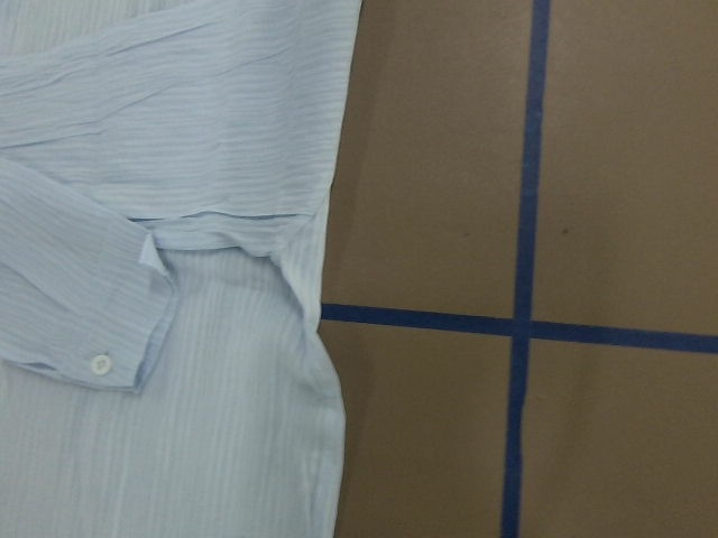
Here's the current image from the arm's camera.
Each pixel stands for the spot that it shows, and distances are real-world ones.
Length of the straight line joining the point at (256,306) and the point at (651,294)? Approximately 22.3 cm.
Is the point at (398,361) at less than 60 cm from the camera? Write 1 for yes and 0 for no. 1
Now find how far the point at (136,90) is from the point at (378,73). The distance is about 15.7 cm.
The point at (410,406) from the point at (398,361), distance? I'd say 2.6 cm.
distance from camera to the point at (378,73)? Around 31.5 cm.
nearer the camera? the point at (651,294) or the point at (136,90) The point at (651,294) is closer.
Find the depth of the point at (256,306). 30.9 cm, roughly.
